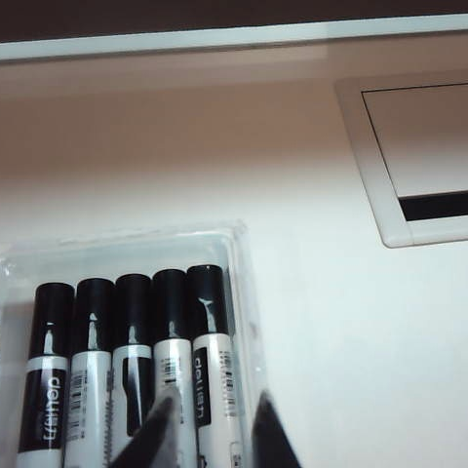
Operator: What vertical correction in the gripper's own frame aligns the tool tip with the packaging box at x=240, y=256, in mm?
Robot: Down 28 millimetres.
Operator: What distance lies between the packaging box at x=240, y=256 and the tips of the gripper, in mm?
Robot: 112 millimetres.
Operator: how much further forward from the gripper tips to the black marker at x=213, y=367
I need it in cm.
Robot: 5.9 centimetres.
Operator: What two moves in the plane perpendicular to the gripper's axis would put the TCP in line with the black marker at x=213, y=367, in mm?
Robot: Left 9 millimetres, down 47 millimetres.
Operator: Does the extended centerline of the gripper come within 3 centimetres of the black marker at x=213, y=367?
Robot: No.
